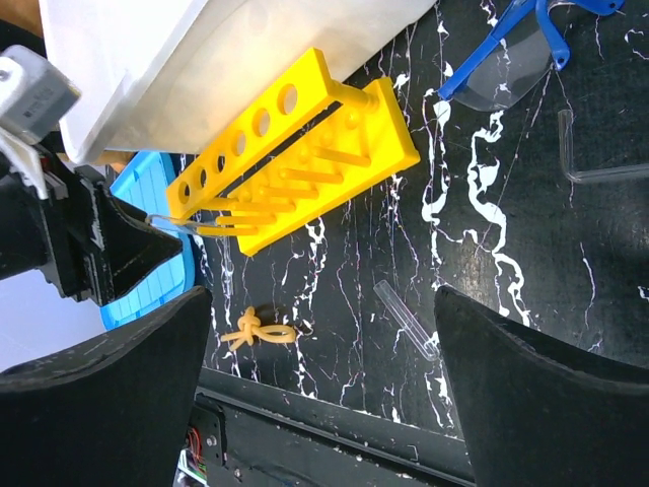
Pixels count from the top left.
Operator: If a grasp were aimed at the exact centre of this view, on which side of the gripper would the white bin at (x=165, y=71) be, right or left?
1) right 2) left
Robot: 2
Operator: Which side of the white bin at (x=165, y=71) do I nudge, right or left, so it ends up farther from the middle of the image?
1) left 2) right
Robot: 2
